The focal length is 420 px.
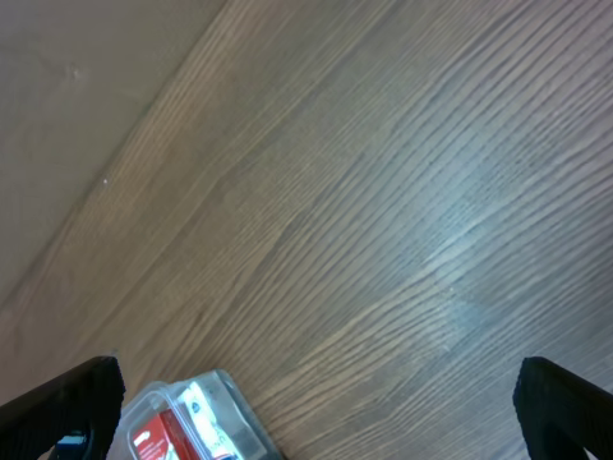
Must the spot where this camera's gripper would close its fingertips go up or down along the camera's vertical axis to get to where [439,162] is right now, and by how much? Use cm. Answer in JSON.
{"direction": "up", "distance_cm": 9.5}

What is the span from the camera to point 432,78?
37.6 centimetres

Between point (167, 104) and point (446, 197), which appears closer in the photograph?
point (446, 197)

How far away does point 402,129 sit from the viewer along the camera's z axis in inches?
15.32

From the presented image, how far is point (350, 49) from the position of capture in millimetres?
413

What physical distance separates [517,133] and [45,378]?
28.65 inches

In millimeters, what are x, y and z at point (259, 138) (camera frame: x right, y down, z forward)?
(-51, -102, 462)

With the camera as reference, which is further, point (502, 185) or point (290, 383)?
point (290, 383)

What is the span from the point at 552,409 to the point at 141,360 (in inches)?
21.95

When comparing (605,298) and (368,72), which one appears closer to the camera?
(605,298)

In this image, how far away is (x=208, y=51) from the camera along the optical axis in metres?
0.49

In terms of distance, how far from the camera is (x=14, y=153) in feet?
1.60

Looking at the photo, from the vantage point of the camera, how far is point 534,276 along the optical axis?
0.34 m

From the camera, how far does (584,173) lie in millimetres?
323

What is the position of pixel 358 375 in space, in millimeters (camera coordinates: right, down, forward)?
(52, 144, 411)

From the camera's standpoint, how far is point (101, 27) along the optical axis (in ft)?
1.41

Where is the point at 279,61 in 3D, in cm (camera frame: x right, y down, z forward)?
(-3.0, -18.3, 45.1)

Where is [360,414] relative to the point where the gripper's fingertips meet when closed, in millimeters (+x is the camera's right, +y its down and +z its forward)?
(53, 149, 315)

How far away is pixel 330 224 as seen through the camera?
424mm

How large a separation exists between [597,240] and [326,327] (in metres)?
0.25

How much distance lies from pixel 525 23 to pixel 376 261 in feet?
0.79

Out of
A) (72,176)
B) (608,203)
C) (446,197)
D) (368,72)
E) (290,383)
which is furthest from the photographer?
(72,176)

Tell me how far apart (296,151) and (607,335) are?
32.0cm

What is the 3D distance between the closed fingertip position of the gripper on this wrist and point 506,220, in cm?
30.8

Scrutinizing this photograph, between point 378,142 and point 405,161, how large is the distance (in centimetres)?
3.3

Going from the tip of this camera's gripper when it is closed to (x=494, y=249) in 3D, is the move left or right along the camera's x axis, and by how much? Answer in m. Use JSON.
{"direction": "right", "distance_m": 0.161}

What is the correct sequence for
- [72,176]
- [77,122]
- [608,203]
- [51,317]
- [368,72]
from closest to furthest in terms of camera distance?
1. [608,203]
2. [368,72]
3. [77,122]
4. [72,176]
5. [51,317]
